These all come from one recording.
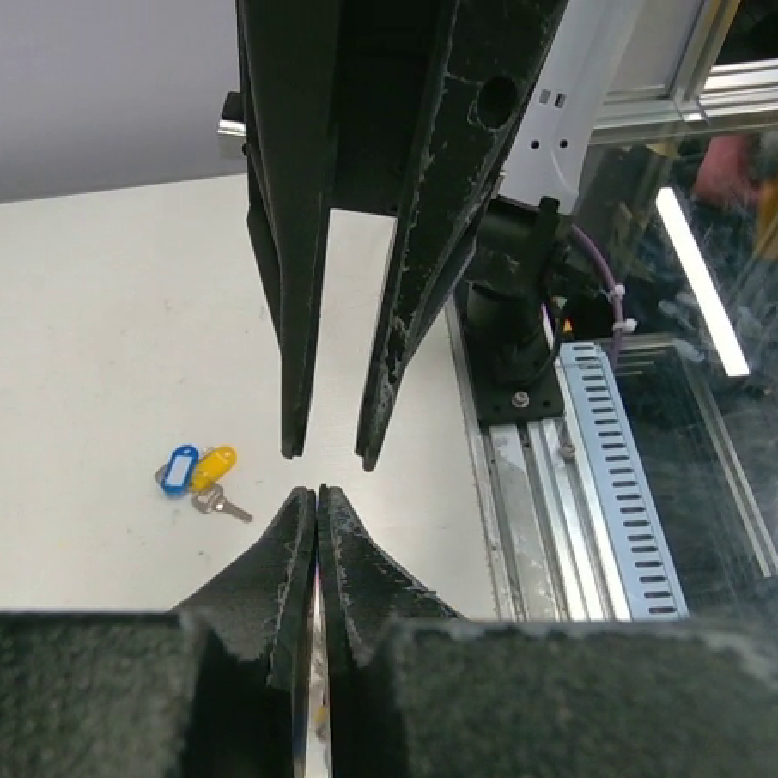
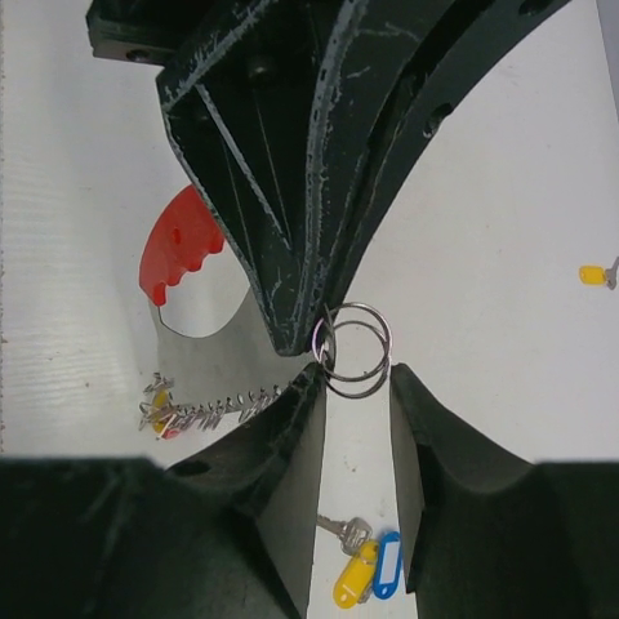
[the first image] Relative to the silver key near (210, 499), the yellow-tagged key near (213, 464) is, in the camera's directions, 1 mm to the right, 26 mm up and 13 mm forward.
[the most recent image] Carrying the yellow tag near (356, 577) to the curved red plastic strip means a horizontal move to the left in the frame.
